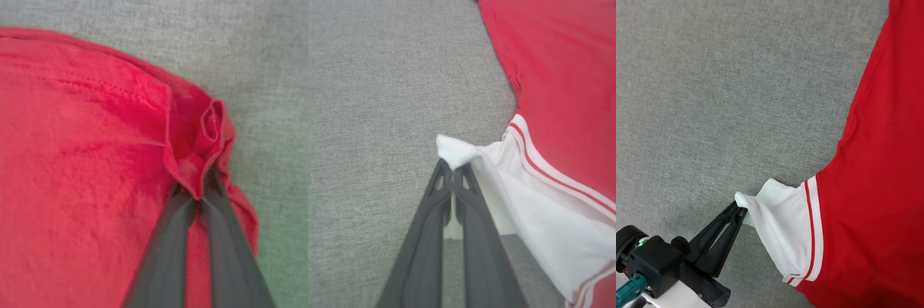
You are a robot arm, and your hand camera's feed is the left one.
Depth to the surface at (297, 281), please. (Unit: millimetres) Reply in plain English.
90mm or so.
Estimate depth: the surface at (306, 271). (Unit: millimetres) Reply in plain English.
Approximately 88mm.
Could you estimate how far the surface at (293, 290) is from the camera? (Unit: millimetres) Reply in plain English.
Approximately 91mm.
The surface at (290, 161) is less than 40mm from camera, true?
no
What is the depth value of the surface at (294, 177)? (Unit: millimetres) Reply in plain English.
It's about 83mm away.
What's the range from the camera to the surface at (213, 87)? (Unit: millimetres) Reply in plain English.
96mm from the camera.
